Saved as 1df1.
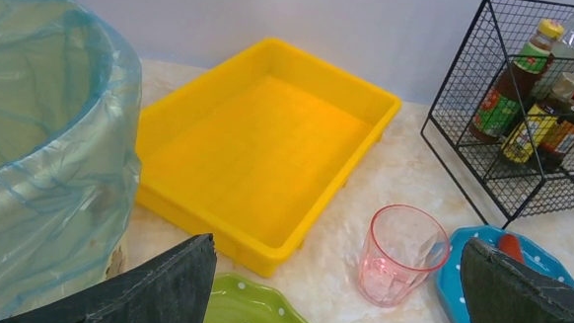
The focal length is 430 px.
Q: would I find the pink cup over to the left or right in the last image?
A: right
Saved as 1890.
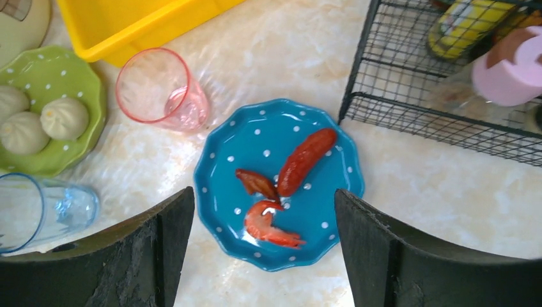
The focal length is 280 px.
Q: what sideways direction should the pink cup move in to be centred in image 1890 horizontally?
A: right
